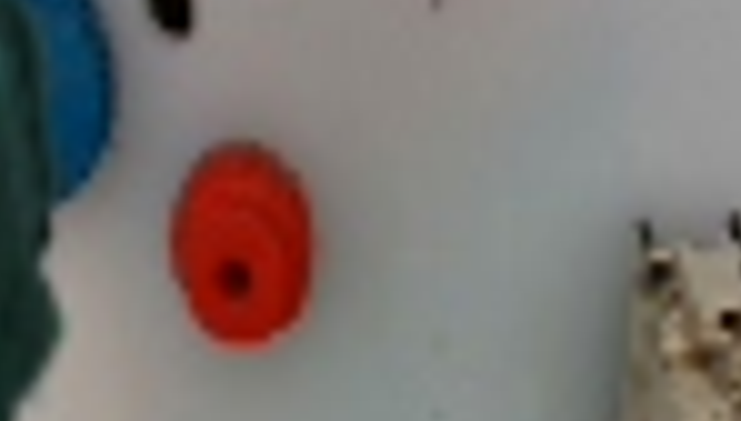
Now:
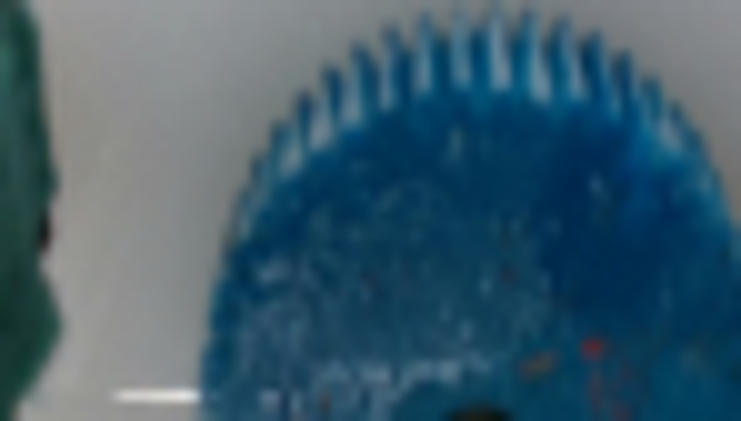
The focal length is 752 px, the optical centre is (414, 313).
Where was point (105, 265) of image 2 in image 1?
[387, 249]
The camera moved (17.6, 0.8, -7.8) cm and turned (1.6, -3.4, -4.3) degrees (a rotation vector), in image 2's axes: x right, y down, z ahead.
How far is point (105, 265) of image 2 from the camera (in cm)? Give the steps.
Same point in image 1: (387, 249)
Lens distortion: too large to triangulate
Depth ≈ 38.6 cm
